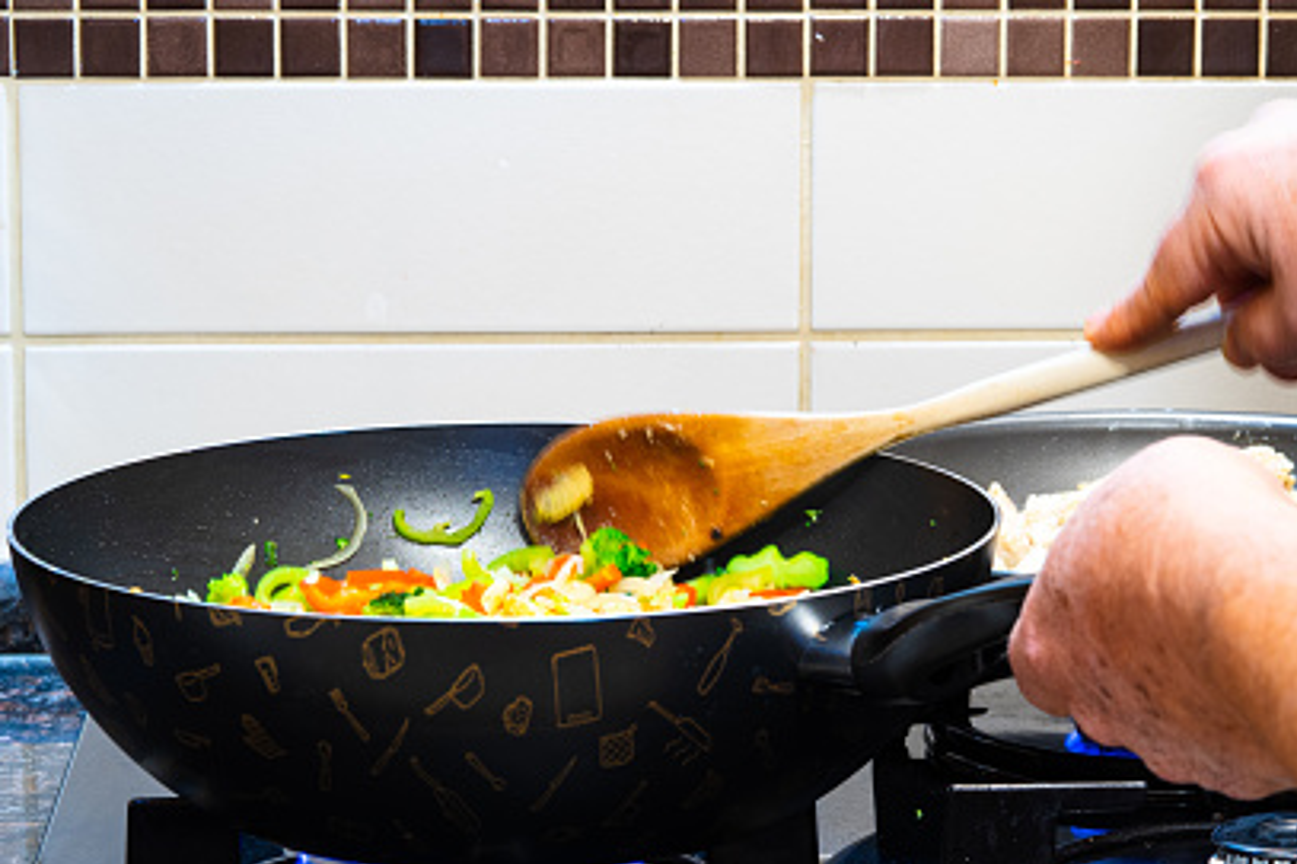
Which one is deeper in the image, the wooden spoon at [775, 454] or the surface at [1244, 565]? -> The wooden spoon at [775, 454].
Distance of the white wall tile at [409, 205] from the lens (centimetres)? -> 121.1 cm.
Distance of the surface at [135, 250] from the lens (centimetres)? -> 121.0 cm.
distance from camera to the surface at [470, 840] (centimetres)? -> 76.0 cm.
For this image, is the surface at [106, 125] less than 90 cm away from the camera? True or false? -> False.
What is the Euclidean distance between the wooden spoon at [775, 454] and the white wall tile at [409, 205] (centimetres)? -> 33.7 cm.
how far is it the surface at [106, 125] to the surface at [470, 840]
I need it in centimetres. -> 53.8 cm.
